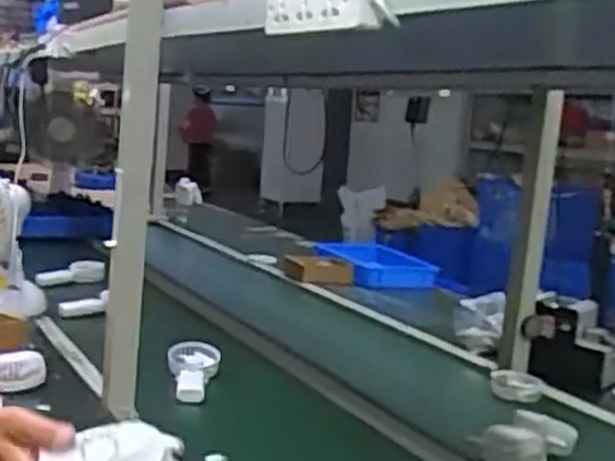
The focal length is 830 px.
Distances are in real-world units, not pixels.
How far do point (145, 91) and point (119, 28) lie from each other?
10.0 cm

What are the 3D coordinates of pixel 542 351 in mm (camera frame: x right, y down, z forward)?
(420, 217, 1547)

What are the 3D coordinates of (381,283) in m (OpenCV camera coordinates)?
(0.186, 0.136, 2.157)

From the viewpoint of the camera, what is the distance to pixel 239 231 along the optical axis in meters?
2.500

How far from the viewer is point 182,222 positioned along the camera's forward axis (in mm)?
2683

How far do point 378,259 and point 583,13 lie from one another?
48.21 inches

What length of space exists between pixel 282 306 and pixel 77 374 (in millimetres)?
736

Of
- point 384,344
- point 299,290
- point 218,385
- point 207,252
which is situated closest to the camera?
point 218,385

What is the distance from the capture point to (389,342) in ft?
5.678

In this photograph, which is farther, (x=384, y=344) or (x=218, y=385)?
(x=384, y=344)

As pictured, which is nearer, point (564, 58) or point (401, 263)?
point (564, 58)

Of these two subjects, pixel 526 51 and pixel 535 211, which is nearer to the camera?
pixel 526 51

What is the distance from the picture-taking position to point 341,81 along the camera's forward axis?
5.746 ft

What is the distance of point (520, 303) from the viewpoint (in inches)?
62.21

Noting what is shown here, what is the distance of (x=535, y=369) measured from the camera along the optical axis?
1.549 metres

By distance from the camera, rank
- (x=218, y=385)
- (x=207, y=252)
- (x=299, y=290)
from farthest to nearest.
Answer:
(x=207, y=252), (x=299, y=290), (x=218, y=385)

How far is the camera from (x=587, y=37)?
1140 mm

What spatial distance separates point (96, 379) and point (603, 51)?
92.7 centimetres

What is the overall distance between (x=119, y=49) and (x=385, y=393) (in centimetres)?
84.7

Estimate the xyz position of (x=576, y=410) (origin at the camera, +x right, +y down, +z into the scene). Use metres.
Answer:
(0.428, 0.287, 1.386)

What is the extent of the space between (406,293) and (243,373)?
31.12 inches

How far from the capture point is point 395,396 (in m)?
1.633

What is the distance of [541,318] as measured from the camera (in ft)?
5.069
